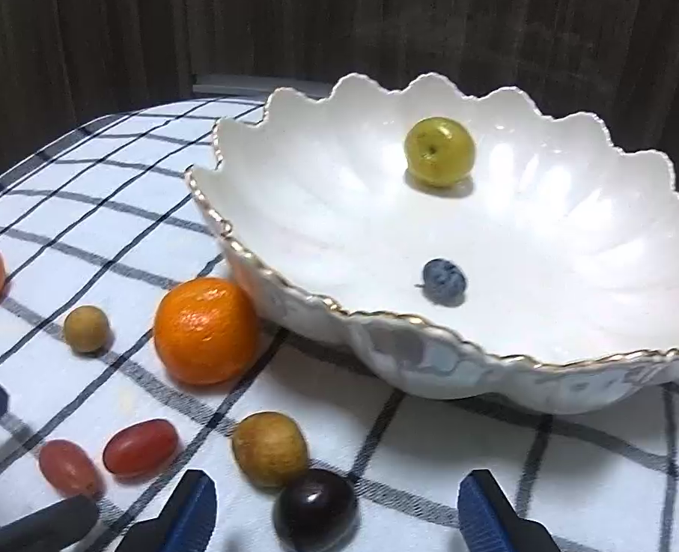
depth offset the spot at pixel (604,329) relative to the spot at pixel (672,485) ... 6.8 cm
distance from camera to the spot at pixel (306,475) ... 13.1 cm
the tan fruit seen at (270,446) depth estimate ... 13.7 cm
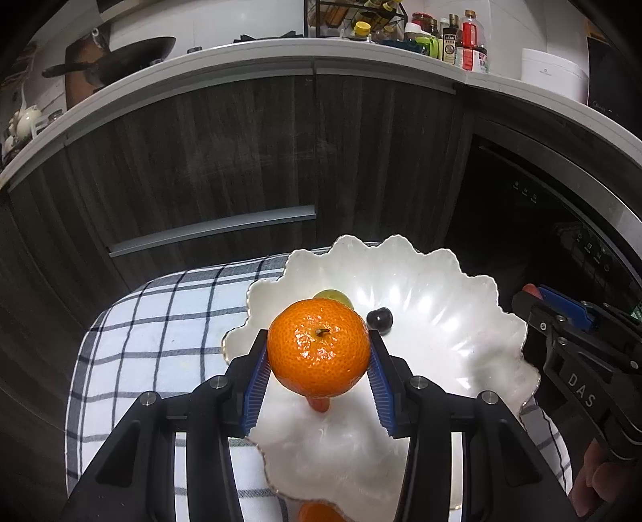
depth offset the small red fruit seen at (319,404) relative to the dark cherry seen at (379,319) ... -5.6 cm
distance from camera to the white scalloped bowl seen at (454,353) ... 23.3 cm
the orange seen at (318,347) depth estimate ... 8.9 cm
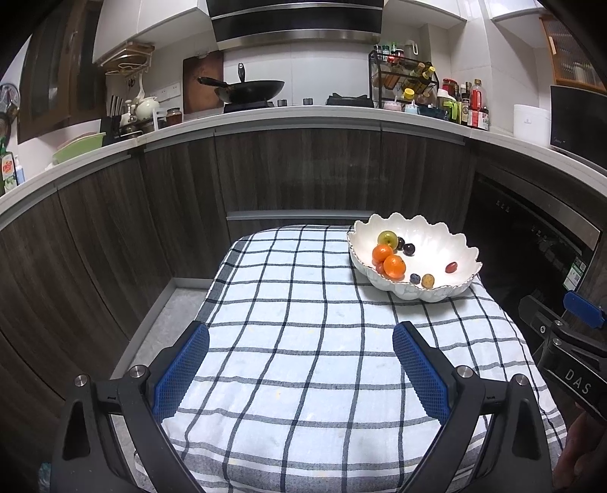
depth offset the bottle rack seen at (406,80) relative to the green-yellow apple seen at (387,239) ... 35.1 cm
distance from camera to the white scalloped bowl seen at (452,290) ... 31.6 cm
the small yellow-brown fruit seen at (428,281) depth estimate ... 38.9 cm
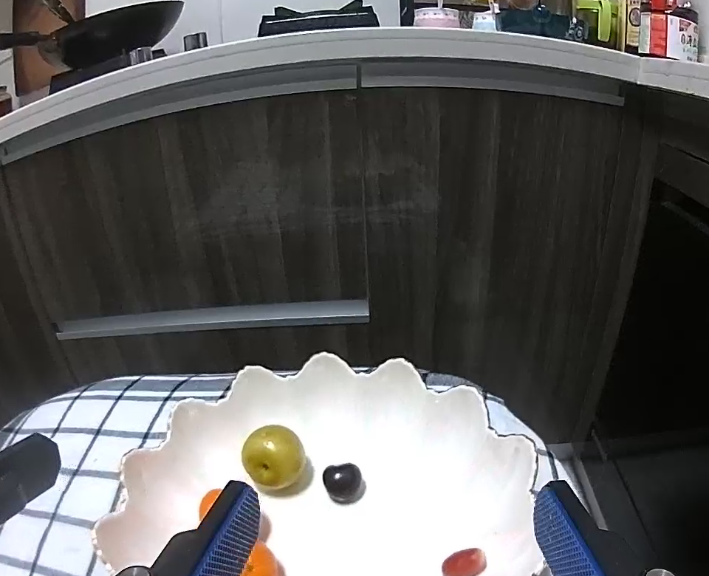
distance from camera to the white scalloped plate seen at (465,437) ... 30.1 cm
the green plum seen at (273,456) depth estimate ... 30.4 cm
